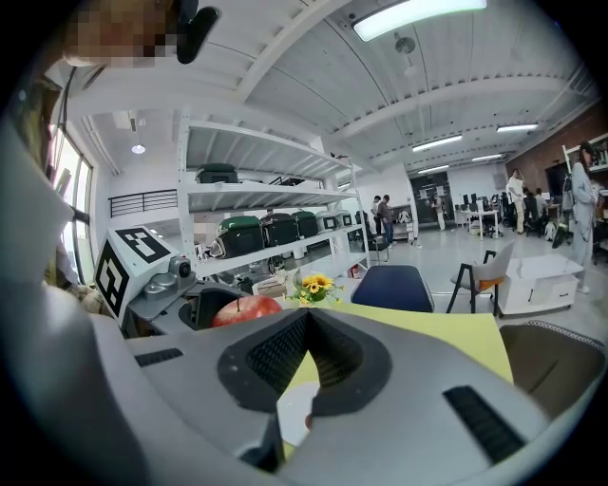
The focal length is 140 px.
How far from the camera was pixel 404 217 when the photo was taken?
4417mm

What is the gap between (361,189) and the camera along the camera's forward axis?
17.778 ft

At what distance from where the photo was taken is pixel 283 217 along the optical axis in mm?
1110

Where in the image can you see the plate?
[296, 418]

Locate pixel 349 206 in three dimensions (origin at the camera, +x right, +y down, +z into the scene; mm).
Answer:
(1674, -1339, 5673)

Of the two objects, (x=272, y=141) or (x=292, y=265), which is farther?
(x=292, y=265)

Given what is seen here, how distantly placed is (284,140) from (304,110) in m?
1.44

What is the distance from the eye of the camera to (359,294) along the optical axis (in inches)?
29.95

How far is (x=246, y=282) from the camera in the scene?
2.852ft

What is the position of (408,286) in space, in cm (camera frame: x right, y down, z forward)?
(52.4, 24.5, 63.8)

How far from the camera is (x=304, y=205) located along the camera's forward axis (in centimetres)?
199.2

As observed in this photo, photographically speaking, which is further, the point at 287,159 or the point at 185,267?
the point at 287,159

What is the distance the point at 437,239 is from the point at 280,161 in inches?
202.80

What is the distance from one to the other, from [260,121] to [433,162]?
6135 millimetres

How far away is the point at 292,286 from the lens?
110.3 centimetres

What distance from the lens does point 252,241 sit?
89.6 centimetres

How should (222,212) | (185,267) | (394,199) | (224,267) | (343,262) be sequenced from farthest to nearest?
(394,199)
(343,262)
(222,212)
(224,267)
(185,267)

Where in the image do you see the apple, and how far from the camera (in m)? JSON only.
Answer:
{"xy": [250, 308], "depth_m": 0.129}

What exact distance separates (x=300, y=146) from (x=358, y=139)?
2584 mm
